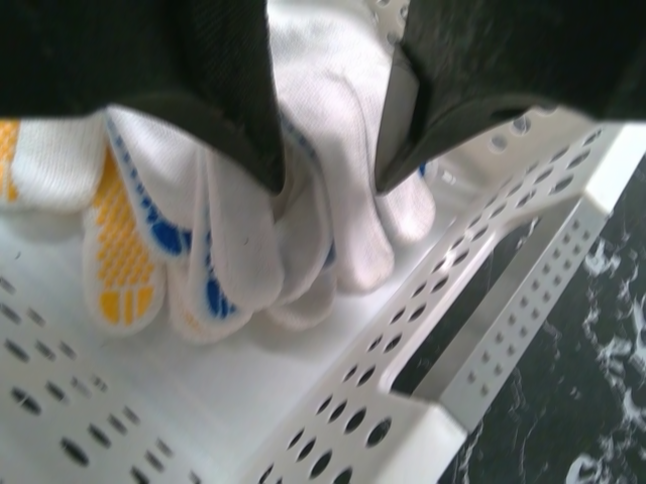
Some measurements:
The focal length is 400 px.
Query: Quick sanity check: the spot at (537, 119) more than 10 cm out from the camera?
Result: yes
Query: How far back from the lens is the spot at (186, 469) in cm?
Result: 12.6 cm
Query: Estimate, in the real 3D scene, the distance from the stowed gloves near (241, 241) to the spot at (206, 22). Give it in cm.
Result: 7.3 cm
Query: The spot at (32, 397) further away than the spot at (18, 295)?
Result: no
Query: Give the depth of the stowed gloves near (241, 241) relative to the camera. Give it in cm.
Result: 12.6 cm
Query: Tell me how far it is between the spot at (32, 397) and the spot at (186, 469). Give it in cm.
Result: 5.8 cm
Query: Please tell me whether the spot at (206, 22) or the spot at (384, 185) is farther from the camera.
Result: the spot at (384, 185)
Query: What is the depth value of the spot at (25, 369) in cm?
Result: 9.5 cm
